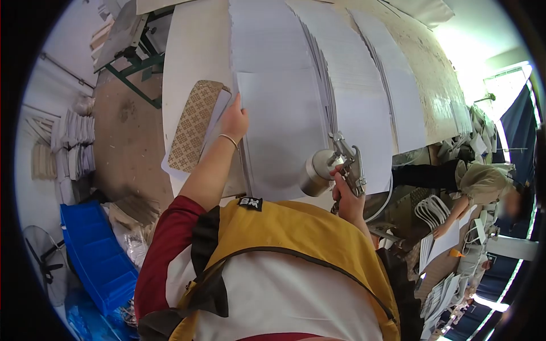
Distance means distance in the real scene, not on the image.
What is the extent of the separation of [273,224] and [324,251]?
0.269 ft

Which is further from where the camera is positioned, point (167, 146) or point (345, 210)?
point (167, 146)

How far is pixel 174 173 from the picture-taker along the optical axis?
473mm

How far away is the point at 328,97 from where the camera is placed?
55.7cm

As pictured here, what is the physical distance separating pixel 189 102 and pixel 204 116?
82 mm

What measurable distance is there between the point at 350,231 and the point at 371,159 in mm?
411

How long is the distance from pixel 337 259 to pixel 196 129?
1.649 feet

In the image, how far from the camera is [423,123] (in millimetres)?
685

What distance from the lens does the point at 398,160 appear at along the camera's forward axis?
146.4 cm

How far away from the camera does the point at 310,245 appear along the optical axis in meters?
0.223

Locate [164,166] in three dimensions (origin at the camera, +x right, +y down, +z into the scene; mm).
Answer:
(-373, -3, 470)

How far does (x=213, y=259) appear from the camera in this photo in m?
0.172

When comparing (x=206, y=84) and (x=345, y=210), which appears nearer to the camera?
(x=345, y=210)

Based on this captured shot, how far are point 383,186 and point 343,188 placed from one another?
0.422m

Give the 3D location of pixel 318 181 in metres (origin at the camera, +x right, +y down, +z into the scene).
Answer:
(0.089, 0.034, 0.418)

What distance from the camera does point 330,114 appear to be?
0.569 m

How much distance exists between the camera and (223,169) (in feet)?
1.211

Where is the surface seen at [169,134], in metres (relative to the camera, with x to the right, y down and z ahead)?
(-0.361, -0.107, 0.473)

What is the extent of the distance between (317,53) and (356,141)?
0.358 metres

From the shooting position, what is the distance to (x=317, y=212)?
0.979 ft
